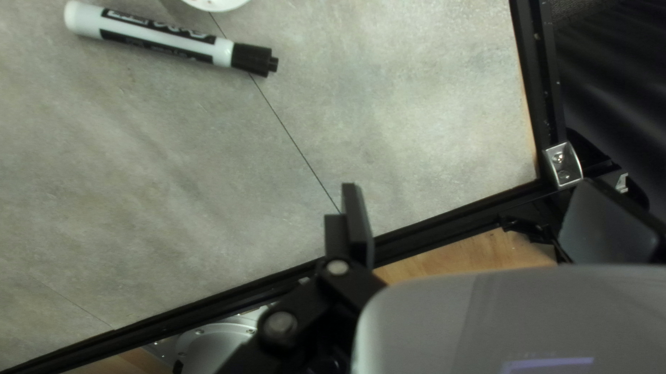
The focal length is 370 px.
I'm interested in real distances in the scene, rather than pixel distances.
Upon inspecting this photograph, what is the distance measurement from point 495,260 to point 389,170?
157 mm

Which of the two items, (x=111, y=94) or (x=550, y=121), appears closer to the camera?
(x=111, y=94)

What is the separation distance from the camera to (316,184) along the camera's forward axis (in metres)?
0.292

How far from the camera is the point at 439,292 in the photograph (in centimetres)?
7.8

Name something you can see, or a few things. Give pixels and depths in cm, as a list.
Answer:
- metal bracket (561, 166): 28.4 cm

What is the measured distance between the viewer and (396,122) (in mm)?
265

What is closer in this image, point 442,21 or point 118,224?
point 442,21

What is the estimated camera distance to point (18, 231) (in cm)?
30.2

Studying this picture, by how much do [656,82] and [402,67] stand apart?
230mm

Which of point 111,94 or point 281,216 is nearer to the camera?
point 111,94

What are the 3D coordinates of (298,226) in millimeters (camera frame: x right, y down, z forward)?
(-27, 31, 317)

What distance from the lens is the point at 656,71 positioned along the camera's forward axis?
31.2cm

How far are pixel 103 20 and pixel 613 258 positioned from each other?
257 mm

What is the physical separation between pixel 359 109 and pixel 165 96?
0.419 ft

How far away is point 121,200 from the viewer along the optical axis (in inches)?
11.42

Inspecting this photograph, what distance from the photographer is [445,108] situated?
26.0 cm

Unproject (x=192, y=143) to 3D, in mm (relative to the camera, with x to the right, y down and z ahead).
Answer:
(-97, -33, 264)

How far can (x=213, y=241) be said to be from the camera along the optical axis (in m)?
0.322
